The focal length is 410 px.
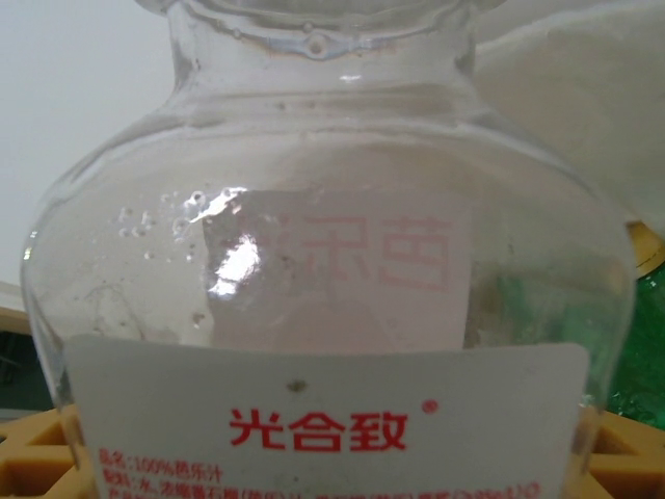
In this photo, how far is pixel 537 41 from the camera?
12.8 centimetres

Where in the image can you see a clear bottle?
(333, 261)

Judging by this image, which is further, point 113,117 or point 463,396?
point 113,117

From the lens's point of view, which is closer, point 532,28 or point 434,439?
point 434,439

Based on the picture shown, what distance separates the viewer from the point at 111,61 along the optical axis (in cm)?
27.7

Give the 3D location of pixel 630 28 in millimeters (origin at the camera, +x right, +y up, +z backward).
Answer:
(84, 61, -114)

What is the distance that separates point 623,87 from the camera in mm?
131

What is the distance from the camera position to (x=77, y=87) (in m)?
0.289

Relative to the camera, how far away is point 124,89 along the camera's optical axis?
296mm

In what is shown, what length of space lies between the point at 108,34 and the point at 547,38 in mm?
261

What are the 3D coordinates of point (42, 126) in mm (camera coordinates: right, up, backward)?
(-222, 93, -313)

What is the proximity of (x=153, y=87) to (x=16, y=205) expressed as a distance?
0.201 meters

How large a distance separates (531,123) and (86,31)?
0.269 m

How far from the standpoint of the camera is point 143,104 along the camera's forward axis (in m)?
0.308

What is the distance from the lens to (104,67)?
27.9 centimetres

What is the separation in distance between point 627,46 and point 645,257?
112mm

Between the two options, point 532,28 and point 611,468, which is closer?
point 611,468

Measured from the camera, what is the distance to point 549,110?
14.9 cm
